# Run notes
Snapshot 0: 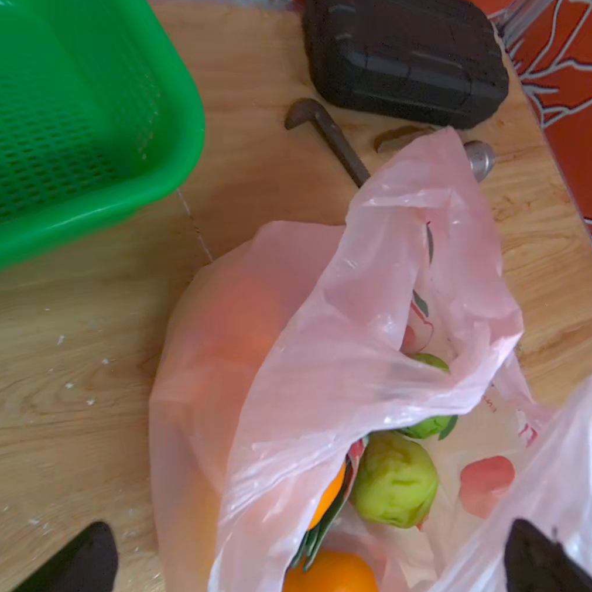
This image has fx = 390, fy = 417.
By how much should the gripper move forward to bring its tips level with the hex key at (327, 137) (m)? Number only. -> 0.397
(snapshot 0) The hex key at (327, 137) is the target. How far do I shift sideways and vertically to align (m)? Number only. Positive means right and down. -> [0.027, -0.059]
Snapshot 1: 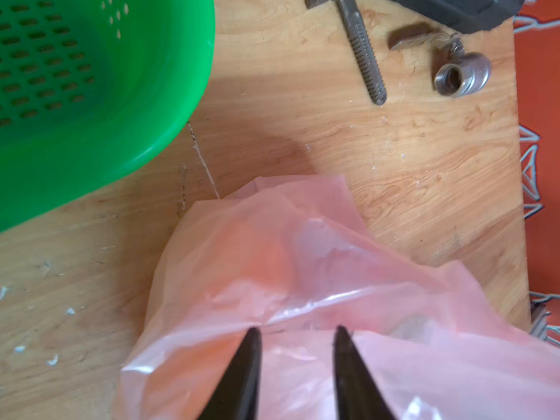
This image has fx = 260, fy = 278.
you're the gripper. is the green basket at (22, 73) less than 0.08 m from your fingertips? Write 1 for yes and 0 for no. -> 0
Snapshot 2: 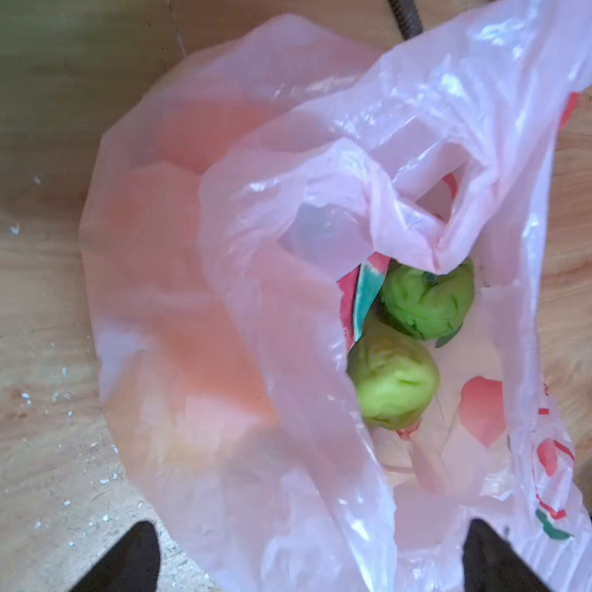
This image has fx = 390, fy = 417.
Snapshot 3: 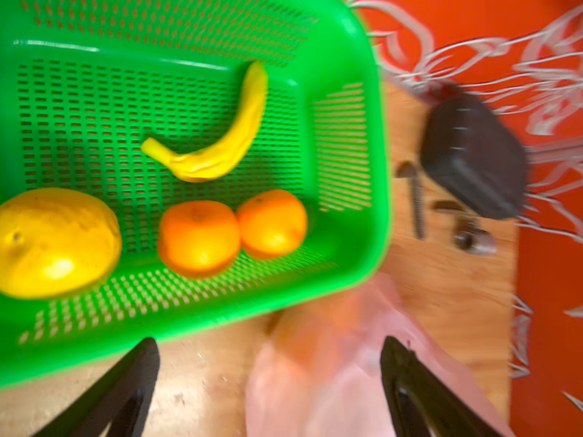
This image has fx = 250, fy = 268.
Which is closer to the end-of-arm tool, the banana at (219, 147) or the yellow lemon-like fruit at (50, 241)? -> yellow lemon-like fruit
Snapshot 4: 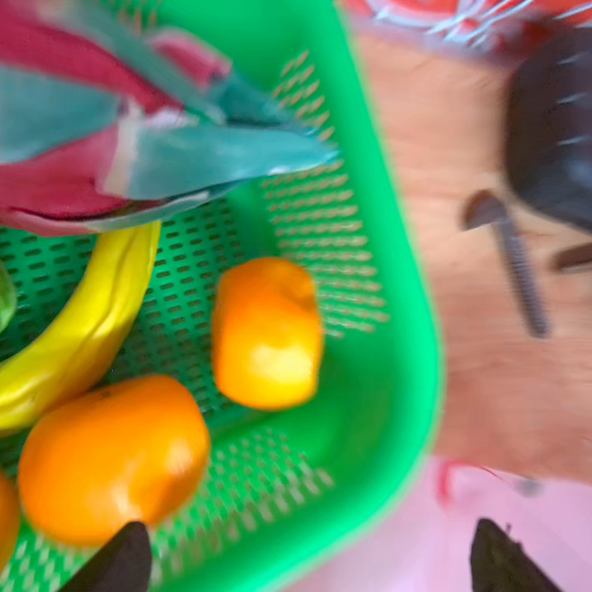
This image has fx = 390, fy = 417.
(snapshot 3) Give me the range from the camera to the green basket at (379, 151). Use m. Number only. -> 0.263
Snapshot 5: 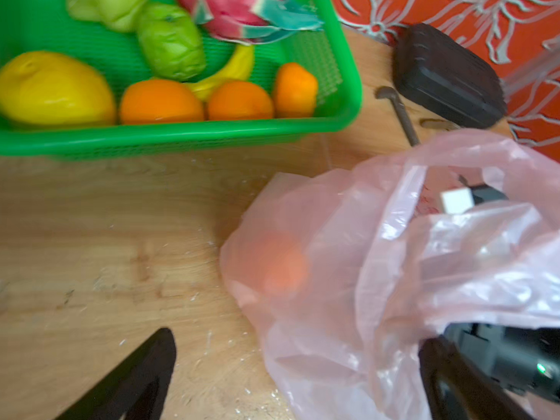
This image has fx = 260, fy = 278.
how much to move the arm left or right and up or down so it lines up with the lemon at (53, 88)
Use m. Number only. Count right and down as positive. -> [-0.184, -0.067]
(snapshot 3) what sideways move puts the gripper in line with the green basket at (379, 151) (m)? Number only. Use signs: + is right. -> 0.124
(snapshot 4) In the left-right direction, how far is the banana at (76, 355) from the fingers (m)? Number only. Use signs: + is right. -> -0.104
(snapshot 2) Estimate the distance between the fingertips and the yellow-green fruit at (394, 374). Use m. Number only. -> 0.161
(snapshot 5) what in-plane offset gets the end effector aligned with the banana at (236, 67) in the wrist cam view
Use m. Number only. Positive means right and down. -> [-0.069, -0.076]
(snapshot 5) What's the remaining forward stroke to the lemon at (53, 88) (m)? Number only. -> 0.152
